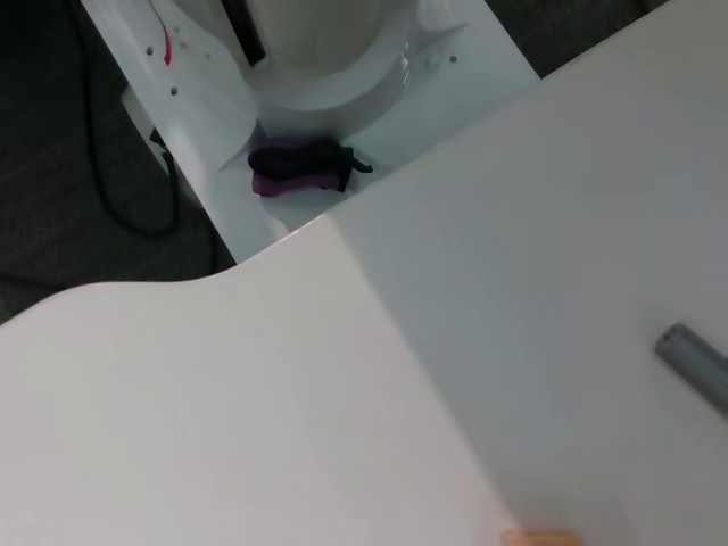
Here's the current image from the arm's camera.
[request] Can you tell how far pixel (695, 447) is from the camera?
[reply] 21.9 cm
[request] the depth at pixel (413, 430)?
[reply] 22.3 cm
[request] How far into the scene is pixel (446, 416), counting from the camera?
[reply] 22.3 cm
[request] For this image, determine the depth of pixel (261, 138).
[reply] 73.5 cm
[request] How far away from the viewer does pixel (584, 65) sit?
[reply] 24.3 cm
[request] 10 cm: is pixel (646, 72) farther than that from the camera? Reply YES or NO.
[reply] YES
[request] What is the true 3D distance from pixel (446, 416) to pixel (413, 430)?
[reply] 1.2 cm
